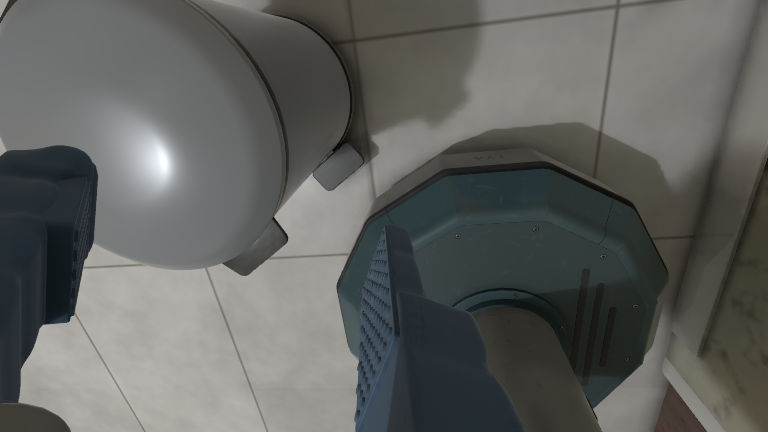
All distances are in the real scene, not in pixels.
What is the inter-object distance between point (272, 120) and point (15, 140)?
0.209 m

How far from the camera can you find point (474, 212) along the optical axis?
18.60 inches

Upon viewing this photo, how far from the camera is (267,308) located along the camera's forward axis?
831 millimetres

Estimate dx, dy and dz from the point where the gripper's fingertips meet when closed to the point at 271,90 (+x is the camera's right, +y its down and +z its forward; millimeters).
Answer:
(-86, -119, 144)

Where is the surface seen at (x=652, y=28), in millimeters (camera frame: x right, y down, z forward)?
(402, -281, 531)

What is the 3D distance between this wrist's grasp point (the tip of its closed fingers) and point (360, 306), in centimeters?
43.2

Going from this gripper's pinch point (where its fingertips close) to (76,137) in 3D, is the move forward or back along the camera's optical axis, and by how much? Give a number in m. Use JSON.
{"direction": "forward", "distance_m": 0.124}

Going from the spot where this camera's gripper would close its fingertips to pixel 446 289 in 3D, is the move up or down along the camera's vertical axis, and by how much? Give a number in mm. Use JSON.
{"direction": "down", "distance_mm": 92}

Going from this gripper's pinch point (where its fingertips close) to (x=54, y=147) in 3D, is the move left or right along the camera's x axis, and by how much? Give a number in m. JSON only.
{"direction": "left", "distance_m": 0.087}

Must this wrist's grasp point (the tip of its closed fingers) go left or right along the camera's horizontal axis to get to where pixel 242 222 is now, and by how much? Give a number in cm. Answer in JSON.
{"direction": "left", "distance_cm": 11.7}

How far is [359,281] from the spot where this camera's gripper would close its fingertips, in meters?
0.429

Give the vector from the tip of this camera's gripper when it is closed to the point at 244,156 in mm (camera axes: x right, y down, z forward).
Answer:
(-104, -63, 133)

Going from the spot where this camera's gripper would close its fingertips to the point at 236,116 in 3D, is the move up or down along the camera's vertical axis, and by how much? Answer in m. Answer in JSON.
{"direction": "up", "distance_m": 0.091}

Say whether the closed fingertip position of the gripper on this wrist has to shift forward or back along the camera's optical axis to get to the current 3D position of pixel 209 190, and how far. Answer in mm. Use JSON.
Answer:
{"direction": "forward", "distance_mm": 141}

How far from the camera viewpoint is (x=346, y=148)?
60.6 cm

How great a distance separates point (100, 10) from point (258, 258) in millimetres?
218

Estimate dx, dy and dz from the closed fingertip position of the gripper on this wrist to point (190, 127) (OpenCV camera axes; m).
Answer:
(-0.138, -0.082, 0.119)

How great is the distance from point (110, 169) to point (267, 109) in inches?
5.15

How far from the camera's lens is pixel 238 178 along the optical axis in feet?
0.931

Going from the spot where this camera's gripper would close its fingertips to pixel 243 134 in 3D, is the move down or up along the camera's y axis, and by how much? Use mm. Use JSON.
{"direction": "up", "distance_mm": 79}
